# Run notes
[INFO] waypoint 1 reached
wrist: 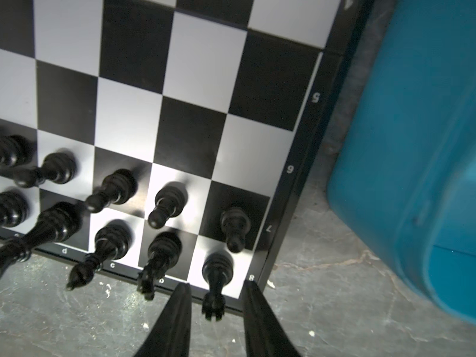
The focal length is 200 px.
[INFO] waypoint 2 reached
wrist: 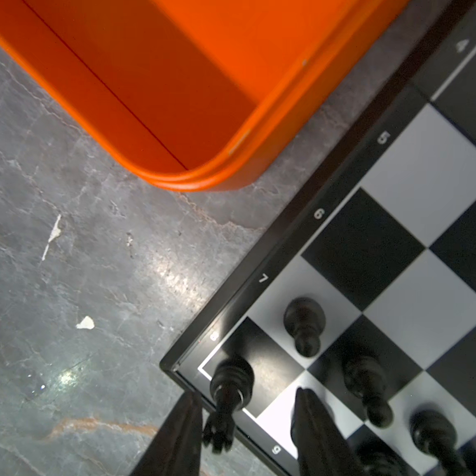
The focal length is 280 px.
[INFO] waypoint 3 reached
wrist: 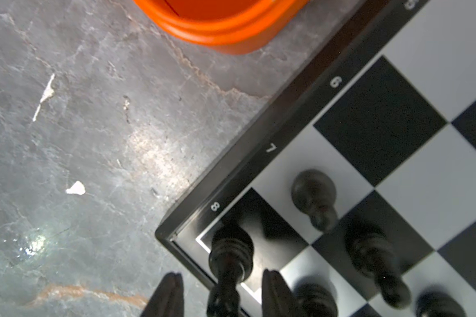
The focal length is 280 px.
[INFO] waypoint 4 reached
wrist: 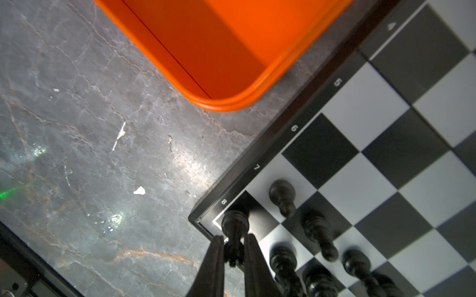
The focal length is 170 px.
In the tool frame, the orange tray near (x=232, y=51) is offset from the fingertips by 0.001 m to the right, 0.091 m up and 0.057 m forward.
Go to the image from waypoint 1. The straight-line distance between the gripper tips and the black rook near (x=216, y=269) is 0.014 m.
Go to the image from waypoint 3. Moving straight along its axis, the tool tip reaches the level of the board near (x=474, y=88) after 0.023 m.
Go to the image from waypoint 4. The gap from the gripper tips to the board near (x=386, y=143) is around 0.102 m.
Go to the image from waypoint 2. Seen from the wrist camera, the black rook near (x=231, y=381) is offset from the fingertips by 0.005 m to the left.
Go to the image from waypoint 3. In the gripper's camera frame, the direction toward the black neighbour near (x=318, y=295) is down.
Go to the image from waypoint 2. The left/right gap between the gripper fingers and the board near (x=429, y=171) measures 0.063 m to the right.
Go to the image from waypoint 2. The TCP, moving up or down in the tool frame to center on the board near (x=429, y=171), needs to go 0.066 m up.
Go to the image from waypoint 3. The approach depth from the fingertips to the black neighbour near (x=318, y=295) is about 0.006 m.
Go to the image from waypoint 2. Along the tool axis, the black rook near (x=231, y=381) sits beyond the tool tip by 0.013 m.
